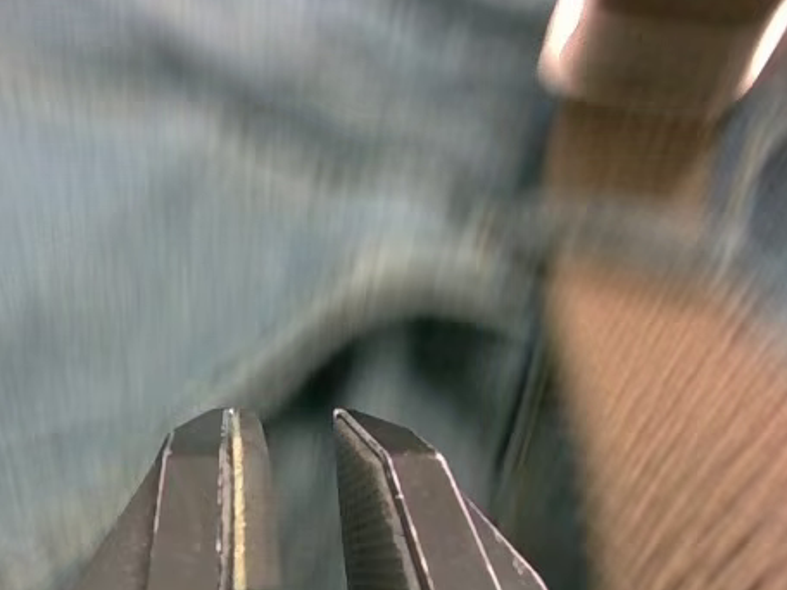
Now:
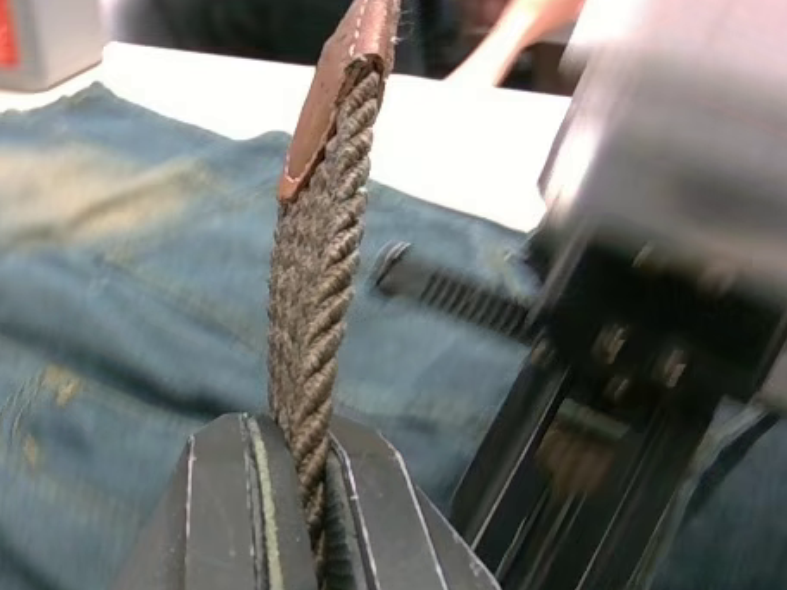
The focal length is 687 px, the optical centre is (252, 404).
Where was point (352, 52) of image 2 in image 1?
moved
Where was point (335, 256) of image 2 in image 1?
moved
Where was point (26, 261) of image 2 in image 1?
out of view
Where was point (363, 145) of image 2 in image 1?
moved
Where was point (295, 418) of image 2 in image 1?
moved
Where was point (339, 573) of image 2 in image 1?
on the gripper
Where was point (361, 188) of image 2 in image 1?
moved
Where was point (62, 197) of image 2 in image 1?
out of view
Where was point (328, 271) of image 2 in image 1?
moved
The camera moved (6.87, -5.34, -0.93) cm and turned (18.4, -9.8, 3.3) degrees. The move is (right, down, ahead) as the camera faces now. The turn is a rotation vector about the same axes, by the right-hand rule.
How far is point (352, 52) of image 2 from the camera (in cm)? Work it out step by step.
Same point in image 1: it moved, so can't triangulate
Depth by eye ~ 8.4 cm
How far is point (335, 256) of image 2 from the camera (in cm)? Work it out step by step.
Same point in image 1: it moved, so can't triangulate
Depth by eye ~ 7.8 cm
